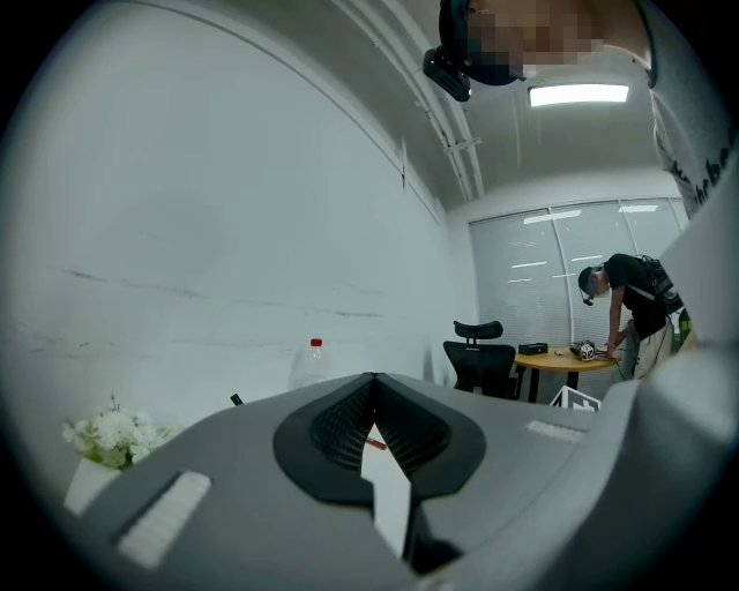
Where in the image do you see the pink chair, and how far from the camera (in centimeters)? not in view
Which one is closer to the lens, the black chair or the point at <286, 224>, in this image? the point at <286, 224>
